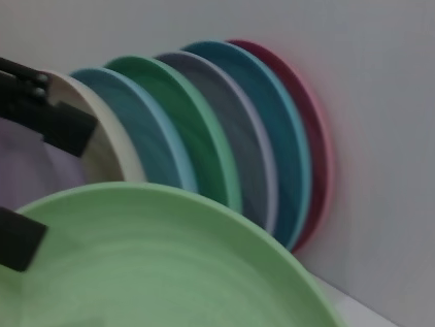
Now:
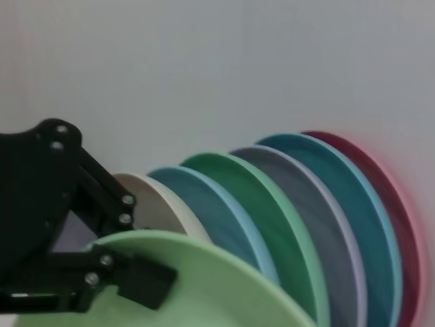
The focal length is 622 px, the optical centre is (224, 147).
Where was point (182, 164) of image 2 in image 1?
[106, 66]
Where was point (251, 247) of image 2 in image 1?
[169, 148]
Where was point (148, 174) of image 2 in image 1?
[71, 75]
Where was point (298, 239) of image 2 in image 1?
[215, 140]
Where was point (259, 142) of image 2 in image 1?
[183, 51]
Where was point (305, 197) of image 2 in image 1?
[225, 102]
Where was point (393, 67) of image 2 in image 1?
out of view
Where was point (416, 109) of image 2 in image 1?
[332, 20]
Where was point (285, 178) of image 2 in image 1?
[206, 85]
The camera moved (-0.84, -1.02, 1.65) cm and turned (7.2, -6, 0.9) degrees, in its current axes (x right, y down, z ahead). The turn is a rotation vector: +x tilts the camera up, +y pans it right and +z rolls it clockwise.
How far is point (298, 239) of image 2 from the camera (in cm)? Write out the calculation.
In image 1: (215, 140)
Lens distortion: small
With the camera's turn undone = (215, 140) rotated by (-7.2, 6, -0.9) degrees = (281, 218)
Parallax in y = 218 − 239 = -21 px
Pixels from centre = 218 − 147 = 71 px
Depth = (focal length × move down − pixels from centre × move ahead) / parallax = (622 × (-1.02) − 71 × 1.65) / (-21) = (-634.44 − 117.15) / (-21) = -751.59 / (-21) = 35.8 cm
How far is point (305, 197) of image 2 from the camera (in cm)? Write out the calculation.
In image 1: (225, 102)
Lens distortion: small
With the camera's turn undone = (225, 102) rotated by (-7.2, 6, -0.9) degrees = (290, 180)
Parallax in y = 180 − 197 = -17 px
Pixels from centre = 180 − 147 = 33 px
Depth = (focal length × move down − pixels from centre × move ahead) / parallax = (622 × (-1.02) − 33 × 1.65) / (-17) = (-634.44 − 54.45) / (-17) = -688.89 / (-17) = 40.5 cm
